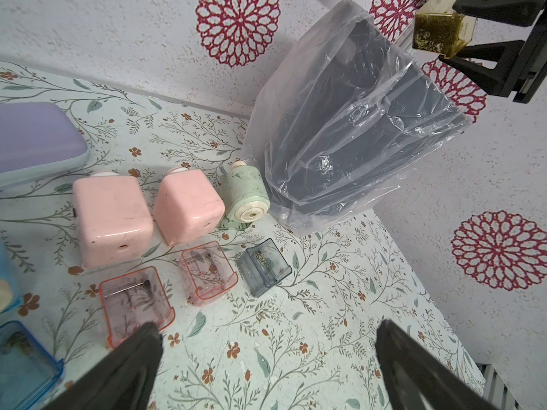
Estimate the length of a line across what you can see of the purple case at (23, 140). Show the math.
True span ≈ 8.3 cm
Endpoints: (21, 103), (26, 182)
Span in the image = √((26 − 21)² + (182 − 103)²) = 79 px
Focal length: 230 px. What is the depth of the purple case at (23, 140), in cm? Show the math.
Distance from the camera = focal length × true span ÷ span in the image = 230 × 8.3 ÷ 79 = 24.2 cm
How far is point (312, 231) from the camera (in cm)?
38.3
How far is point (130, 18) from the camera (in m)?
0.365
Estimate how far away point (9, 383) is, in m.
0.167
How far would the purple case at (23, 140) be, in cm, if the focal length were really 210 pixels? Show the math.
Distance from the camera = focal length × true span ÷ span in the image = 210 × 8.3 ÷ 79 = 22.1 cm
